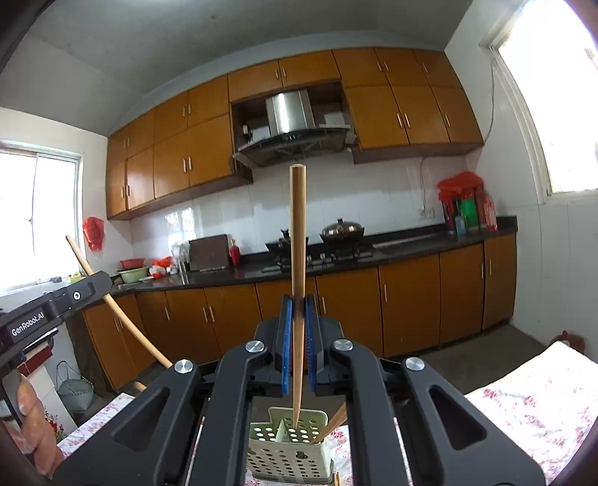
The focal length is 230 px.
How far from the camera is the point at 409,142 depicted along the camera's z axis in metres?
1.429

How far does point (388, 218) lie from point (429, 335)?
101.0 cm

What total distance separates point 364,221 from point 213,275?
130.6 centimetres

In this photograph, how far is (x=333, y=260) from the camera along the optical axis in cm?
146.9

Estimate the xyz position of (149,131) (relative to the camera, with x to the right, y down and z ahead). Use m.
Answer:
(-1.442, -1.080, 1.699)

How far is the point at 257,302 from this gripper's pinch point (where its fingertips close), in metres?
1.372

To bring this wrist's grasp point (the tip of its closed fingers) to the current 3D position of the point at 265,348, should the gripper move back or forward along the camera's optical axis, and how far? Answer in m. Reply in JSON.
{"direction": "back", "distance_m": 0.055}

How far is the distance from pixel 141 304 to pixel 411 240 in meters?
2.323

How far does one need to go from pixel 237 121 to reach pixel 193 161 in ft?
1.652

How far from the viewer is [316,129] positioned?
1.421m

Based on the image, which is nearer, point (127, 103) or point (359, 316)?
point (359, 316)

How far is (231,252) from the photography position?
1.956 meters

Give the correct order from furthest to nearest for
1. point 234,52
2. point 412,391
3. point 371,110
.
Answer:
1. point 234,52
2. point 371,110
3. point 412,391

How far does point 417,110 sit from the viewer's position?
1.391 m

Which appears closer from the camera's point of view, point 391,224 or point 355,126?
point 355,126

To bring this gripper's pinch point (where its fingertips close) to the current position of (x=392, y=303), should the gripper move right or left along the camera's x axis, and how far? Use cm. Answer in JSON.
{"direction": "right", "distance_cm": 58.1}

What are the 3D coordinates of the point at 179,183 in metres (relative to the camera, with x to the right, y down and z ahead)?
(-0.986, -0.492, 1.682)

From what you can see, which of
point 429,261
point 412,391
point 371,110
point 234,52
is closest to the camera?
point 412,391

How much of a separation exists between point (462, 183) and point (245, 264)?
78.83 inches

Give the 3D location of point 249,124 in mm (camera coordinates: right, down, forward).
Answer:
(-466, -1117, 1938)

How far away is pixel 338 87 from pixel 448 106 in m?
0.936

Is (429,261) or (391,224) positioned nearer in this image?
(429,261)

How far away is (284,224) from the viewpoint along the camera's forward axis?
1.967 m

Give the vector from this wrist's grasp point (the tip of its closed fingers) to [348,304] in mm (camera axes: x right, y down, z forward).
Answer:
(304, 342, 1229)

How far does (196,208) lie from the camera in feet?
6.856

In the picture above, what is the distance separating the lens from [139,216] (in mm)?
2175

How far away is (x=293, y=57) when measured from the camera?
1478mm
